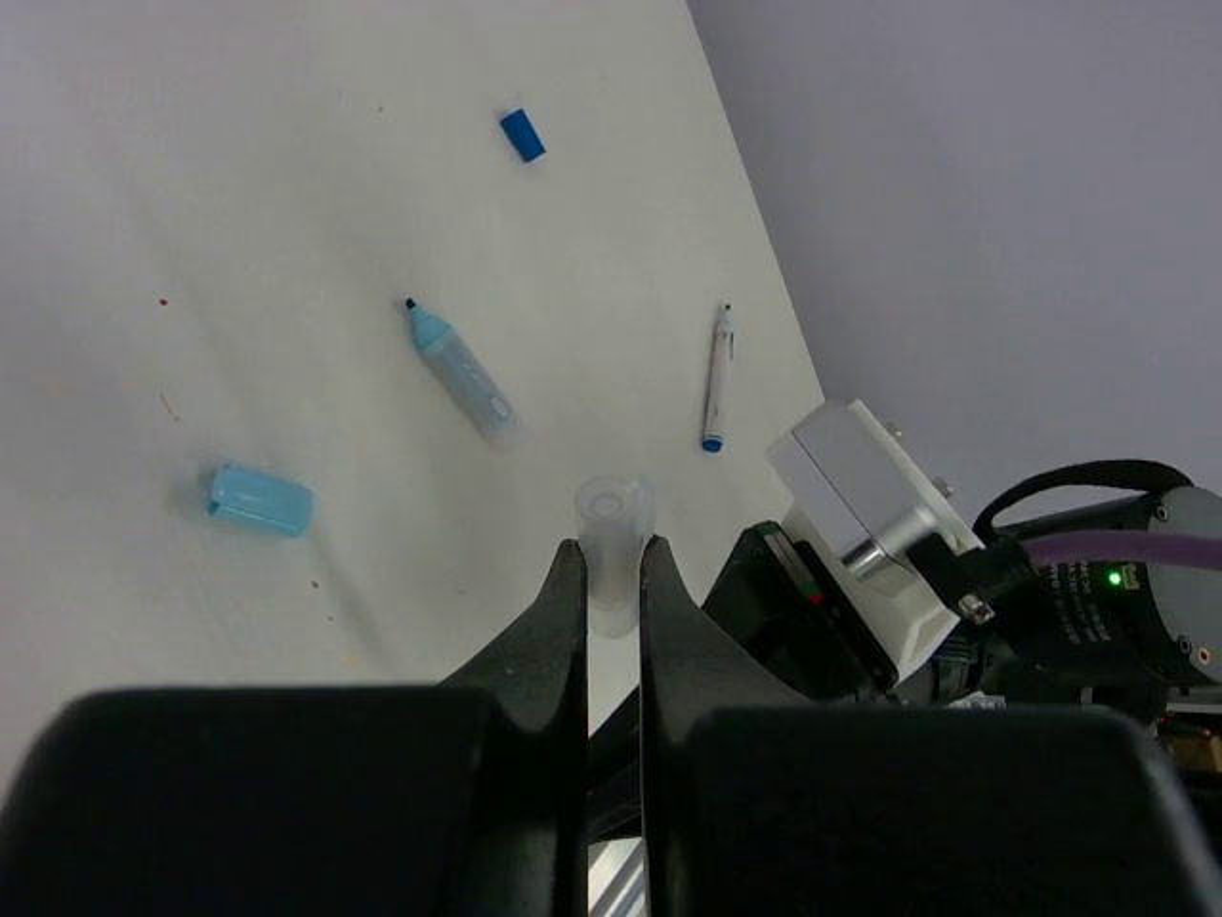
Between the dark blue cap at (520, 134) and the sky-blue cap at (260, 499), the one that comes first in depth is the sky-blue cap.
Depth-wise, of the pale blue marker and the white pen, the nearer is the pale blue marker.
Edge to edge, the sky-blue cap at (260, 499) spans 2 cm.
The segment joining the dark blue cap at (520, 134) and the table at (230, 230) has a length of 21 cm.
